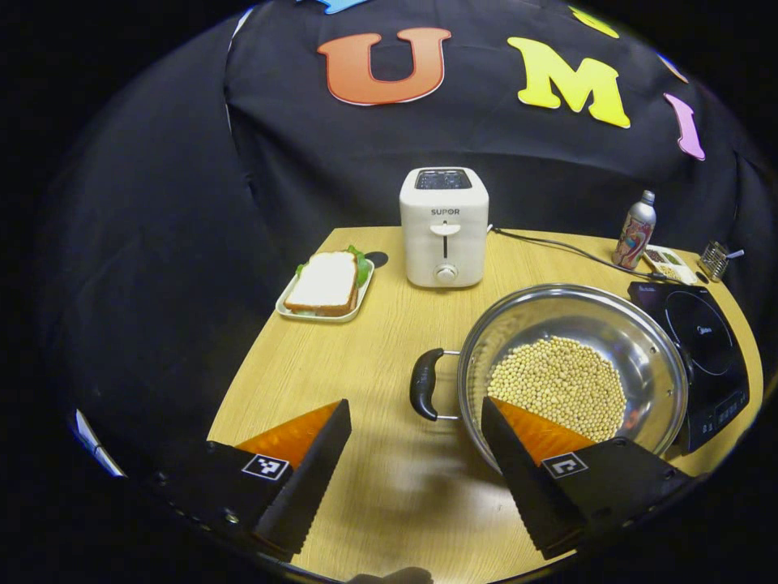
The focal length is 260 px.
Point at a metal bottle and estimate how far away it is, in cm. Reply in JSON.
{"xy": [629, 242], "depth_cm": 37.5}
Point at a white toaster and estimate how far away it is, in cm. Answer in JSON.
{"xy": [445, 201], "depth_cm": 30.1}
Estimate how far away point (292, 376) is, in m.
0.278
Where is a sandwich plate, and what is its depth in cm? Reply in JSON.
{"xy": [287, 313], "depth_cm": 34.1}
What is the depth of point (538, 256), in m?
0.462
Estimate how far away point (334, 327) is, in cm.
34.2
